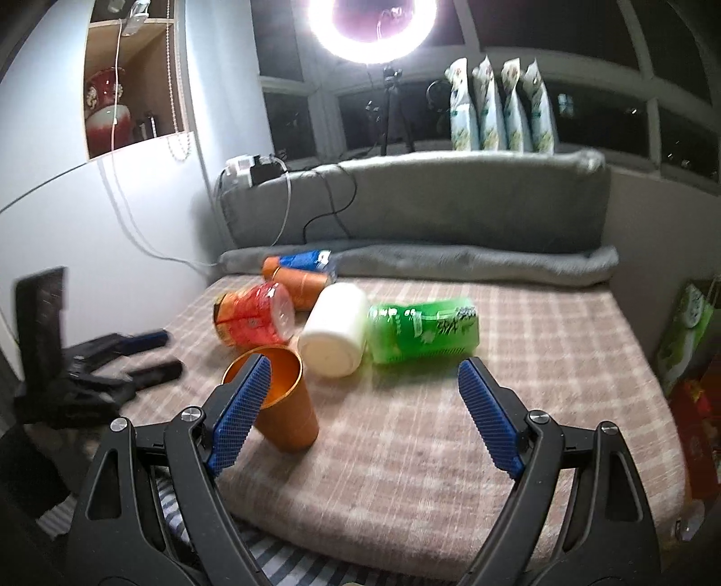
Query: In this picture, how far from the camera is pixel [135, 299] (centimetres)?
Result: approximately 46.3 centimetres
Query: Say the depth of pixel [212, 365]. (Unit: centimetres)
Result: approximately 34.7 centimetres
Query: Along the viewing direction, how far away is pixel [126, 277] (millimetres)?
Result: approximately 439 millimetres
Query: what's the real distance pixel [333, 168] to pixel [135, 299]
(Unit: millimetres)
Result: approximately 514 millimetres
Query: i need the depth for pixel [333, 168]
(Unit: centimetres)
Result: approximately 49.1 centimetres
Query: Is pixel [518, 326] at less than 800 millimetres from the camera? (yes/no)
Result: yes
